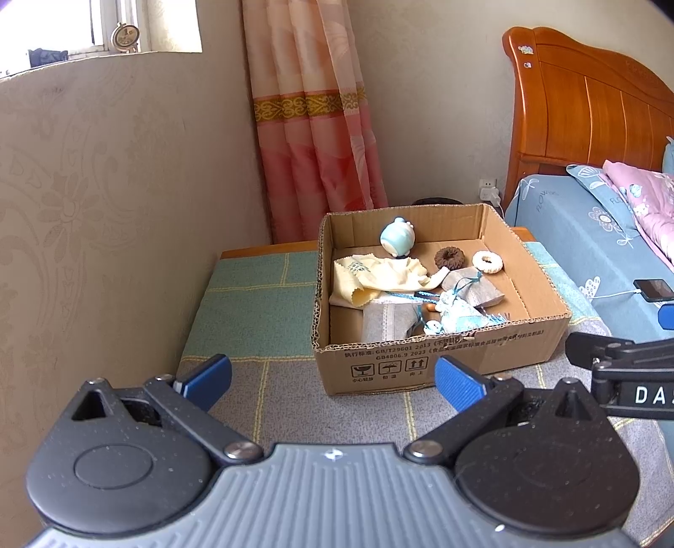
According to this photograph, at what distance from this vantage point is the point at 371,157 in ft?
3.139

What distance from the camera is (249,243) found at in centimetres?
72.6

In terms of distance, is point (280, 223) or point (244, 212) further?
point (280, 223)

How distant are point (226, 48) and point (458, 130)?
966 millimetres

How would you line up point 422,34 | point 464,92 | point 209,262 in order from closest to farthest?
point 209,262, point 422,34, point 464,92

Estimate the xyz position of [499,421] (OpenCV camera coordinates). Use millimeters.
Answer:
(47, 39, 74)

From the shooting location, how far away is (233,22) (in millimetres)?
544

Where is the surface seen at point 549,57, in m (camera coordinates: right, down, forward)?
(0.860, -0.900, 0.771)

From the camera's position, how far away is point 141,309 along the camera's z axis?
308 mm

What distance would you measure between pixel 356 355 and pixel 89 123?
339 mm

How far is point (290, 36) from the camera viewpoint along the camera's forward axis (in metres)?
0.616

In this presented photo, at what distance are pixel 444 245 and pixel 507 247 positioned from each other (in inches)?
4.23

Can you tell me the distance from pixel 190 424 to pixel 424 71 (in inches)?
51.42

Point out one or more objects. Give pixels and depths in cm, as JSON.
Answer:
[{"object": "small teal plush toy", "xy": [397, 236], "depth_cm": 43.0}, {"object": "cloth-covered worktop", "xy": [261, 304], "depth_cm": 42.3}, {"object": "pale yellow cloth", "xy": [380, 274], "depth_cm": 39.4}, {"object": "white scrunchie", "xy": [487, 261], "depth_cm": 41.5}, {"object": "brown scrunchie", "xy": [448, 257], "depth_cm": 43.5}, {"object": "light blue tasselled sachet", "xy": [457, 314], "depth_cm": 31.2}]

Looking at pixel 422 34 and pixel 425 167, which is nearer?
pixel 422 34

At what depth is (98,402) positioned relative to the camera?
0.243 feet

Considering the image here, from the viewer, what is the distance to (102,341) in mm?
237

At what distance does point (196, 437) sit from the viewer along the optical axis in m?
0.063
